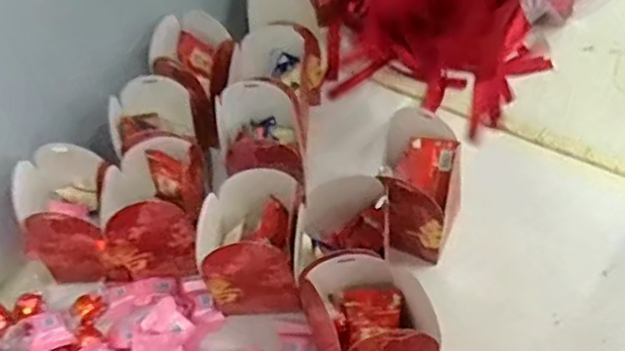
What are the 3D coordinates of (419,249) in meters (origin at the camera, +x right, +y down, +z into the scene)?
(0.100, 0.070, 0.620)

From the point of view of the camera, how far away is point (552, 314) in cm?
60.3

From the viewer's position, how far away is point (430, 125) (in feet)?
1.976

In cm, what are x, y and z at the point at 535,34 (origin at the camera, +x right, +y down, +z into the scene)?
(27.3, -17.3, 80.9)

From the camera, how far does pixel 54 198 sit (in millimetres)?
628

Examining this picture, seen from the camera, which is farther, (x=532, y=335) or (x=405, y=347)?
(x=532, y=335)

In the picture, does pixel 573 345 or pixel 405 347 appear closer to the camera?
pixel 405 347

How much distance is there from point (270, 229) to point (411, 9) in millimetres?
350

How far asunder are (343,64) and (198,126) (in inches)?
10.34

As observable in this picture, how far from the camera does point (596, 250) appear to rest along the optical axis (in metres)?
0.629

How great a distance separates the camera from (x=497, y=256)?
642 mm

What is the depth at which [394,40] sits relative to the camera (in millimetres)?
803

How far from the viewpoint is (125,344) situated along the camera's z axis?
1.939 feet

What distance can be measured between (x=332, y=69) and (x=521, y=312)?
37.0 cm

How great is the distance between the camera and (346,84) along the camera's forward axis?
796 millimetres

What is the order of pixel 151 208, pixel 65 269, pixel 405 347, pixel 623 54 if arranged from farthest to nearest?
pixel 623 54, pixel 65 269, pixel 151 208, pixel 405 347

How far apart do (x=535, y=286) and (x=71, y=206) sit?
1.454 feet

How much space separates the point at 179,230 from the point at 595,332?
14.88 inches

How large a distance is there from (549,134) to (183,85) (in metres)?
0.397

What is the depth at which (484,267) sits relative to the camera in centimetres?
63.6

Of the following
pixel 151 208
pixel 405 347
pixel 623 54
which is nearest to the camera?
pixel 405 347

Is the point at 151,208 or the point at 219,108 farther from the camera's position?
the point at 219,108

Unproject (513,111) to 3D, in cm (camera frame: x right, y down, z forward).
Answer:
(23.3, -7.4, 77.1)
